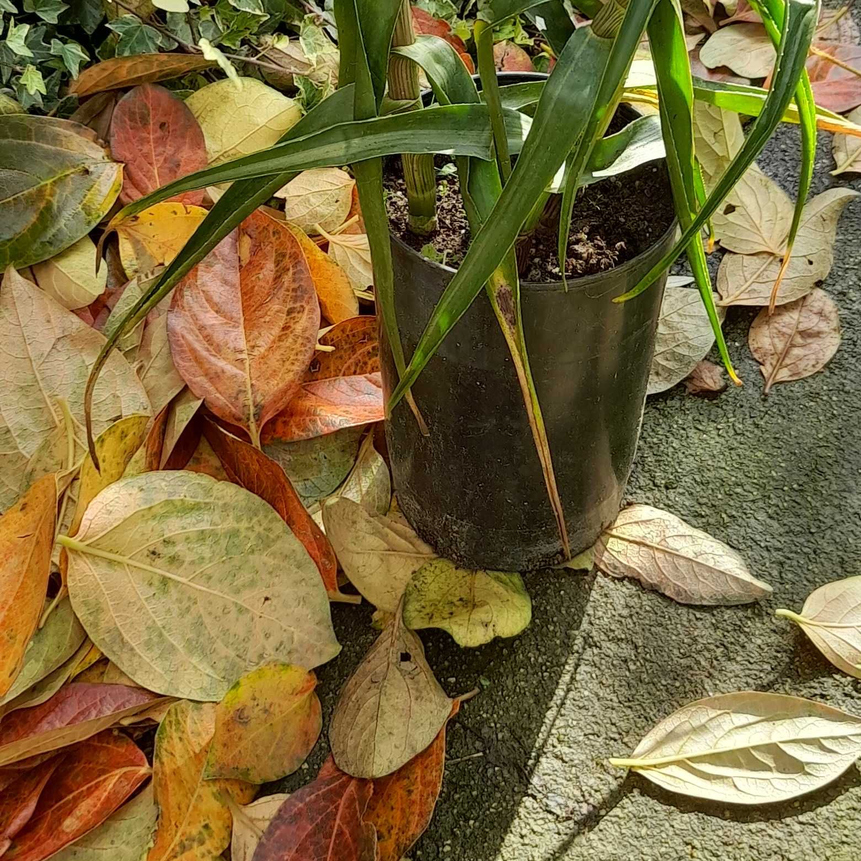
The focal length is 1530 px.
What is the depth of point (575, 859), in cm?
72.2
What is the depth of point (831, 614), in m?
0.800
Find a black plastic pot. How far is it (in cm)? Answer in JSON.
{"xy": [491, 420], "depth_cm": 74.3}
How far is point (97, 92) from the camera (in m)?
0.987
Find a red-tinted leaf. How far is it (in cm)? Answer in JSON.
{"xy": [246, 322], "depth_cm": 82.7}
